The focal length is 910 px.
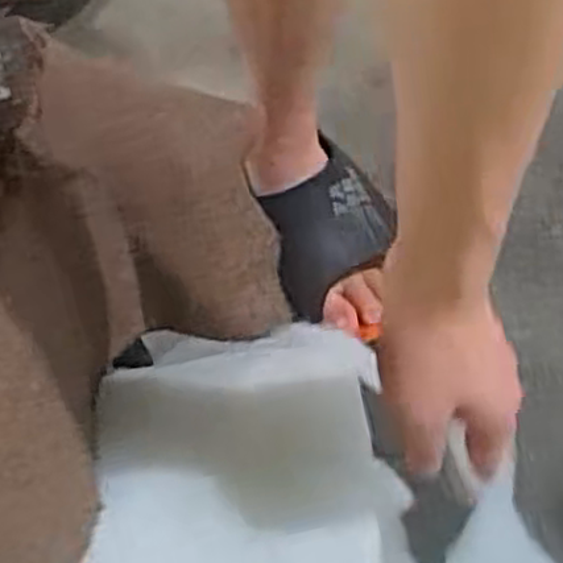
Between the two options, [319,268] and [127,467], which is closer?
[127,467]

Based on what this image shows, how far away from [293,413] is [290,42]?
252 millimetres

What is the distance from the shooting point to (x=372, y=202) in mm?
744

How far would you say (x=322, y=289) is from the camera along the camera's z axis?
720 millimetres

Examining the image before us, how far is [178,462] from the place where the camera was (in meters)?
0.546

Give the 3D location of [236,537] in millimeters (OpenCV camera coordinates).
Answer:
(-27, 153, 533)

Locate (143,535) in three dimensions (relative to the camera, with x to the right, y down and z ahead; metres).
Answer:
(-0.083, 0.152, 0.532)

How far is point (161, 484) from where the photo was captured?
21.34 inches

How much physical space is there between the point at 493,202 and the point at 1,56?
0.803 ft

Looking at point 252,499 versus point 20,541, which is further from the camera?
point 252,499

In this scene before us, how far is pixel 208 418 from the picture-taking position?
0.557m

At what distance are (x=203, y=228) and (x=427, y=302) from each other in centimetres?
19.8

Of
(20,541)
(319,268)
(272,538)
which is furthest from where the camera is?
(319,268)

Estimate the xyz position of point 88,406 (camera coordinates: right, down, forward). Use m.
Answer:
(-0.117, 0.076, 0.549)

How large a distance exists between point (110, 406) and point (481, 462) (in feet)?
0.745

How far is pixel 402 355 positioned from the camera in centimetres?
41.1

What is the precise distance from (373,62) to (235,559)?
0.491m

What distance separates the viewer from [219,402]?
562mm

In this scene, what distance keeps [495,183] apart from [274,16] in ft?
1.007

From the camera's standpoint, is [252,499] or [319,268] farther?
[319,268]

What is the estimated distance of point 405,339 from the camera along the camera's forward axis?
1.332 ft

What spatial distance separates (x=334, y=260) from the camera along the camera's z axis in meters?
0.726

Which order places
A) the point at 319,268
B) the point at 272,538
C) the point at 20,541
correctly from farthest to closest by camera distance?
1. the point at 319,268
2. the point at 272,538
3. the point at 20,541
